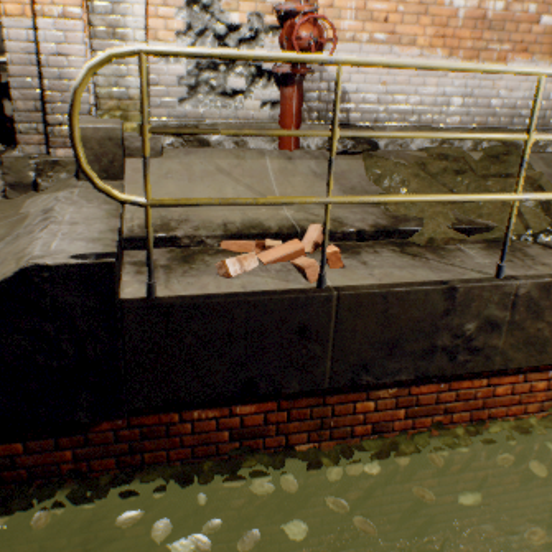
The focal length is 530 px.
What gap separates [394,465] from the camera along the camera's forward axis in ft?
13.0

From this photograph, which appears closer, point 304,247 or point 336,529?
point 304,247

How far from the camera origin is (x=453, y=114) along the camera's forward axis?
17.6ft

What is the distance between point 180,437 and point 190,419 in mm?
144

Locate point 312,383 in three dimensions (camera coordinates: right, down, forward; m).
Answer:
(0.23, 0.68, 3.39)

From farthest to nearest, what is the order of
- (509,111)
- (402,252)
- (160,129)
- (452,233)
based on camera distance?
(509,111), (452,233), (402,252), (160,129)

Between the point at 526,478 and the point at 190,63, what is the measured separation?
4.53 meters

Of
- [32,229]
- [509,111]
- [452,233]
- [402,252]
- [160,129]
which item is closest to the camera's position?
[160,129]

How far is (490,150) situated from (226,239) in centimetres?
322

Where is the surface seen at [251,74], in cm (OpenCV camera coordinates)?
(-22, -184, 475)

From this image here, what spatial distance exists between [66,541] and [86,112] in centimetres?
327

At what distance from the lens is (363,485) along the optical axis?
3.95m

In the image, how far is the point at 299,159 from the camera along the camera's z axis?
4.87 meters

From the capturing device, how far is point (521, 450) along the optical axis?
4.22 metres

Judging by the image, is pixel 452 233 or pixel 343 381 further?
pixel 452 233

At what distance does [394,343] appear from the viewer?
3418 millimetres

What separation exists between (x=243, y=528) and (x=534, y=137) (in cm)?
326

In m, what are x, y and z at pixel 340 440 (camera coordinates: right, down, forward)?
(0.45, 1.14, 3.73)

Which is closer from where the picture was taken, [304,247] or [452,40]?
[304,247]

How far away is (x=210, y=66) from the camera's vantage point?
464cm

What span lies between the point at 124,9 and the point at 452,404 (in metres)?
3.96

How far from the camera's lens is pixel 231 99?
480 cm

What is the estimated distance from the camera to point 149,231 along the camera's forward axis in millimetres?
2823
